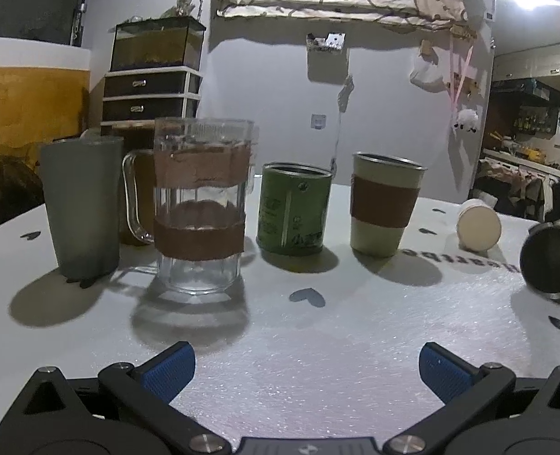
The green tin — depth in cm? Leave out the unit. 33.1
Locate a sleeved beige cup with one point. column 385, row 204
Estimate the distance from the camera to the grey tumbler @ column 83, row 207. [cm] Leave out the unit. 24.0
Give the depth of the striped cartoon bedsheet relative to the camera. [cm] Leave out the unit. striped cartoon bedsheet not found
